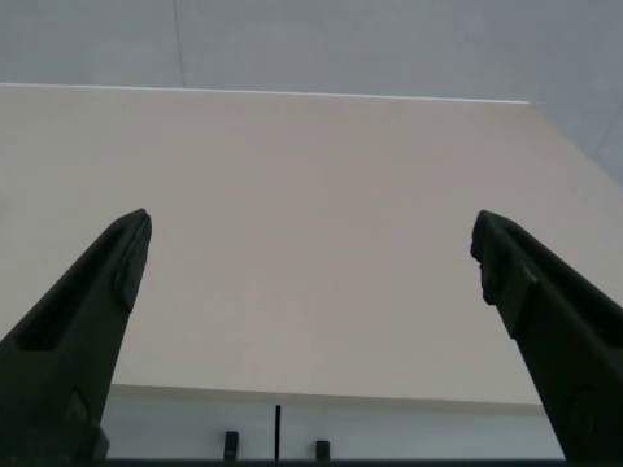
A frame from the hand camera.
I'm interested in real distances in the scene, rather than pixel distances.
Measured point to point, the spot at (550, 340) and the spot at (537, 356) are 7 mm apart.
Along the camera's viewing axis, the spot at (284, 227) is 439 mm out.
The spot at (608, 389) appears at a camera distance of 72 mm.
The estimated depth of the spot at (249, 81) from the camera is 745 mm.
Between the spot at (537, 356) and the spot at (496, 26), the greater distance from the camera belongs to the spot at (496, 26).
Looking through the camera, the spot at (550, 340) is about 89 mm away.
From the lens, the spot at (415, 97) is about 704 mm away.
